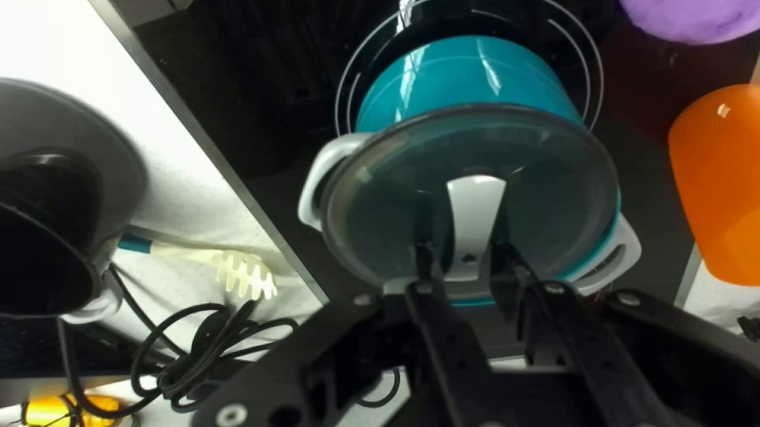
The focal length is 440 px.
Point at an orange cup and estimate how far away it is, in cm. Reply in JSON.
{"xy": [721, 178], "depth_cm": 20.1}
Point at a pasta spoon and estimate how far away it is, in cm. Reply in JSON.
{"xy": [243, 272], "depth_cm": 32.9}
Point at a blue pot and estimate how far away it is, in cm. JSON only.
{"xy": [468, 76], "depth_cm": 16.1}
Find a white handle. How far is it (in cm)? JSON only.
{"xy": [475, 204], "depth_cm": 14.4}
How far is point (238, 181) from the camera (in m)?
0.282
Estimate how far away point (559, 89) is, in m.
0.179
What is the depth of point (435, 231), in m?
0.158
